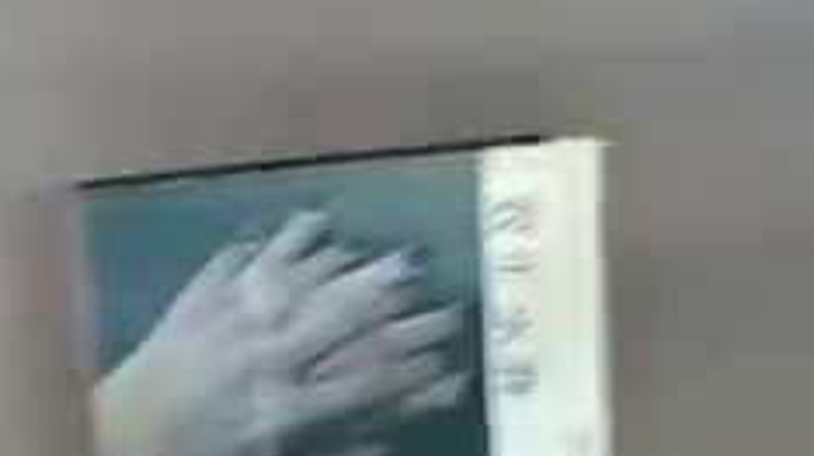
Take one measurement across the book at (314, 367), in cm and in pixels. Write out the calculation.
Real size ≈ 21.3 cm
Opposite edges: (92, 389), (607, 339)
Apparent size = √((607 − 92)² + (389 − 339)²) = 517 px
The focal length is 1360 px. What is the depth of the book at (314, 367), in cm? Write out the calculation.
Depth = focal length × real size / apparent size = 1360 × 21.3 / 517 = 56.0 cm
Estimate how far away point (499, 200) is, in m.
0.537
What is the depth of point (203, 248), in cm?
51.4
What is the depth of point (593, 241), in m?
0.549
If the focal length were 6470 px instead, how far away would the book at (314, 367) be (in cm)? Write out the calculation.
Depth = focal length × real size / apparent size = 6470 × 21.3 / 517 = 266.6 cm
